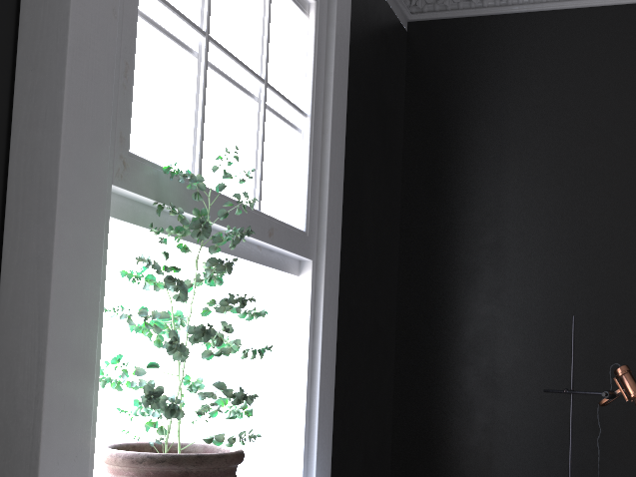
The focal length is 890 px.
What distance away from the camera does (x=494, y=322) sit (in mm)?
4779

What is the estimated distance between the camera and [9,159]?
79.0 inches

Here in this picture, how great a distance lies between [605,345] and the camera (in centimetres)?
456

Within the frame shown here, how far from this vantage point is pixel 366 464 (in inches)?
175

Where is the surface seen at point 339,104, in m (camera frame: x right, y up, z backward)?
(0.09, 0.55, -3.68)

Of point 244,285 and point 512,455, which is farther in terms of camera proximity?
point 512,455

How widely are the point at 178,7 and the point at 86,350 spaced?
3.47ft

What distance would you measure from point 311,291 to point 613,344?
1961 mm

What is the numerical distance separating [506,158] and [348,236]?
1.22 metres

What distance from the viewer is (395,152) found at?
499 cm

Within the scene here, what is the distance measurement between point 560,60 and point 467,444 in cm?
217

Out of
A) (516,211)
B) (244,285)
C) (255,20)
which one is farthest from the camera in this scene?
(516,211)

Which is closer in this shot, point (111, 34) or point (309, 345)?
point (111, 34)

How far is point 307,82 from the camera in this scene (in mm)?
3487

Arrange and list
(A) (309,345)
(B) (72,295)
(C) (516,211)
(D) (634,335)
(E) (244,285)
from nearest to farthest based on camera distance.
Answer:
(B) (72,295) < (A) (309,345) < (E) (244,285) < (D) (634,335) < (C) (516,211)

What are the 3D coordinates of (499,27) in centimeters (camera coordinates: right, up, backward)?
(103, 119, -504)

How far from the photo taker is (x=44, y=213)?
195 centimetres

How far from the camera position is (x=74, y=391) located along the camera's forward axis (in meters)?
1.98

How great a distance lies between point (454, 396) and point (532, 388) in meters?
0.43

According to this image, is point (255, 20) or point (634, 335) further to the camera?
point (634, 335)

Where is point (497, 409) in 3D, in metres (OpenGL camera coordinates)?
(0.97, -0.93, -4.70)

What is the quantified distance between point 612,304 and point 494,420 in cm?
88

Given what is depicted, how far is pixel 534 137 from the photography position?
16.0 ft
